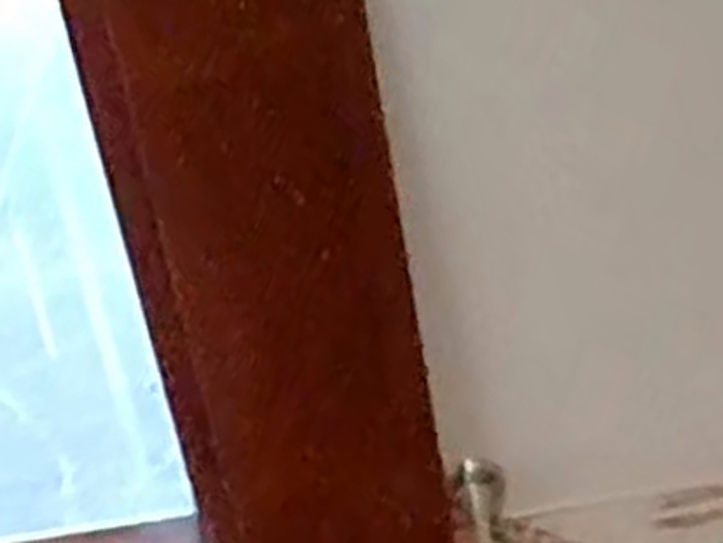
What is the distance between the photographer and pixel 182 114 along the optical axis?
0.72 m

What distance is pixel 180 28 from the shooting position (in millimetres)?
700

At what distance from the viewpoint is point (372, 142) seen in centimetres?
73.3

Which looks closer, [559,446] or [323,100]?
[323,100]

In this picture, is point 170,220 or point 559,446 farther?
point 559,446

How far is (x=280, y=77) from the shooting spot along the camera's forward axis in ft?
2.32

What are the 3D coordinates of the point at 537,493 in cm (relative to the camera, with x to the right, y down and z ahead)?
(13.2, 16.6, 100.2)

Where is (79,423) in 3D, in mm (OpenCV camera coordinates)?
(-273, 148, 1344)

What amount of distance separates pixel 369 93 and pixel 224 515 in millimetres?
312

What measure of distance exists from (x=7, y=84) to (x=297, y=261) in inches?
58.63

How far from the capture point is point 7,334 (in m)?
1.46

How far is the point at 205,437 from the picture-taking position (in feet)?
2.80

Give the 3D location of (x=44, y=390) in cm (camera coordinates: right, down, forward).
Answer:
(-31.6, 11.9, 138.9)

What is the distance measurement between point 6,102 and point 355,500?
1.45 metres

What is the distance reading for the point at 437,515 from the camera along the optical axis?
2.776 feet

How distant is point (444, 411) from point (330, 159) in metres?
0.33

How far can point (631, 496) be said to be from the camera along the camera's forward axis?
3.203ft

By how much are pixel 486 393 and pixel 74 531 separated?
0.41m

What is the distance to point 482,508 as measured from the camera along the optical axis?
3.062 feet

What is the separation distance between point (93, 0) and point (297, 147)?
12.9 cm
